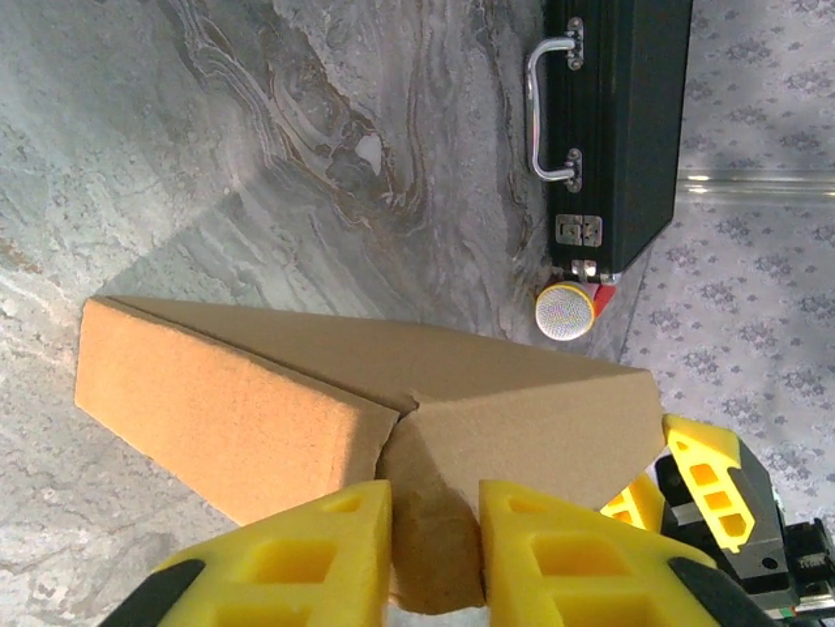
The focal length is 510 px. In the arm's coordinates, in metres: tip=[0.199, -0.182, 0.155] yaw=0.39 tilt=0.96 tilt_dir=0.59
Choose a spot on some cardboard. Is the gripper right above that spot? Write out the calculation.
Cardboard: at (270, 410)
Spot straight below the gripper: (308, 450)
Error right in the image: about 0.001 m
Error up in the image: about 0.005 m
Image right, in the arm's axes = (cos(yaw), sin(yaw)) = (cos(0.39), sin(0.39)) = (0.925, 0.380)
Image up, in the arm's axes = (-sin(yaw), cos(yaw)) = (-0.380, 0.925)
Move = error right * image right + error up * image up = 0.001 * (0.925, 0.380) + 0.005 * (-0.380, 0.925) = (-0.001, 0.005) m
Goal = tip + move = (0.199, -0.182) + (-0.001, 0.005) = (0.198, -0.177) m
Length of the move = sqrt((-0.001)^2 + 0.005^2) = 0.005 m
Lined up (within 0.02 m)? 0.005 < 0.02, so yes
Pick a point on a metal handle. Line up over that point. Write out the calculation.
Metal handle: at (569, 45)
Spot straight below the gripper: (308, 450)
Error right in the image: about 0.335 m
Error up in the image: about 0.146 m
Image right, in the arm's axes = (cos(yaw), sin(yaw)) = (cos(0.39), sin(0.39)) = (0.925, 0.380)
Image up, in the arm's axes = (-sin(yaw), cos(yaw)) = (-0.380, 0.925)
Move = error right * image right + error up * image up = 0.335 * (0.925, 0.380) + 0.146 * (-0.380, 0.925) = (0.254, 0.262) m
Goal = tip + move = (0.199, -0.182) + (0.254, 0.262) = (0.453, 0.080) m
Length of the move = sqrt(0.254^2 + 0.262^2) = 0.365 m
Lined up to begin with (within 0.02 m)? 0.365 >= 0.02, so no
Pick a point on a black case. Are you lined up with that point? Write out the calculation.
Black case: at (613, 107)
Spot straight below the gripper: (308, 450)
Error right in the image: about 0.358 m
Error up in the image: about 0.102 m
Image right, in the arm's axes = (cos(yaw), sin(yaw)) = (cos(0.39), sin(0.39)) = (0.925, 0.380)
Image up, in the arm's axes = (-sin(yaw), cos(yaw)) = (-0.380, 0.925)
Move = error right * image right + error up * image up = 0.358 * (0.925, 0.380) + 0.102 * (-0.380, 0.925) = (0.292, 0.230) m
Goal = tip + move = (0.199, -0.182) + (0.292, 0.230) = (0.491, 0.048) m
Length of the move = sqrt(0.292^2 + 0.230^2) = 0.372 m
Lined up (within 0.02 m)? 0.372 >= 0.02, so no
